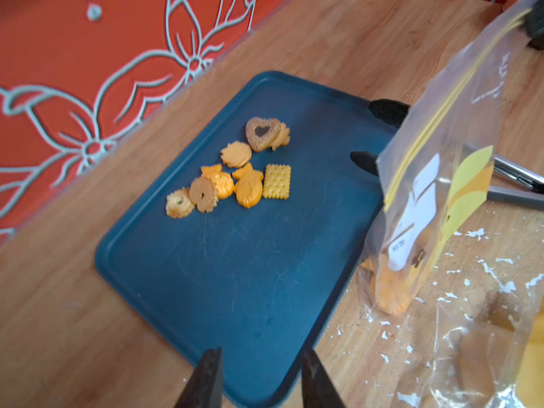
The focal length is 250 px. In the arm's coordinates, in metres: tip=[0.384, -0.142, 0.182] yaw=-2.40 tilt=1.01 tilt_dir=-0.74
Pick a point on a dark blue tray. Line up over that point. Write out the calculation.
Dark blue tray: at (234, 278)
Spot straight below the gripper: (288, 370)
Error right in the image ≈ -0.053 m
Error up in the image ≈ 0.083 m
Image right, in the arm's axes = (cos(yaw), sin(yaw)) = (cos(-2.40), sin(-2.40)) = (-0.737, -0.675)
Image up, in the arm's axes = (-sin(yaw), cos(yaw)) = (0.675, -0.737)
Move = error right × image right + error up × image up = -0.053 × (-0.737, -0.675) + 0.083 × (0.675, -0.737) = (0.095, -0.025) m
Target = tip + move = (0.384, -0.142) + (0.095, -0.025) = (0.479, -0.167) m
Length of the move = √(0.095² + (-0.025)²) = 0.098 m
Lined up before moving (within 0.02 m)? 0.098 ≥ 0.02, so no
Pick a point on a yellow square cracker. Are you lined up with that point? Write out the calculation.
Yellow square cracker: at (276, 184)
Spot straight below the gripper: (288, 370)
Error right in the image ≈ -0.002 m
Error up in the image ≈ 0.189 m
Image right, in the arm's axes = (cos(yaw), sin(yaw)) = (cos(-2.40), sin(-2.40)) = (-0.737, -0.675)
Image up, in the arm's axes = (-sin(yaw), cos(yaw)) = (0.675, -0.737)
Move = error right × image right + error up × image up = -0.002 × (-0.737, -0.675) + 0.189 × (0.675, -0.737) = (0.129, -0.138) m
Target = tip + move = (0.384, -0.142) + (0.129, -0.138) = (0.513, -0.280) m
Length of the move = √(0.129² + (-0.138)²) = 0.189 m
Lined up (within 0.02 m)? 0.189 ≥ 0.02, so no
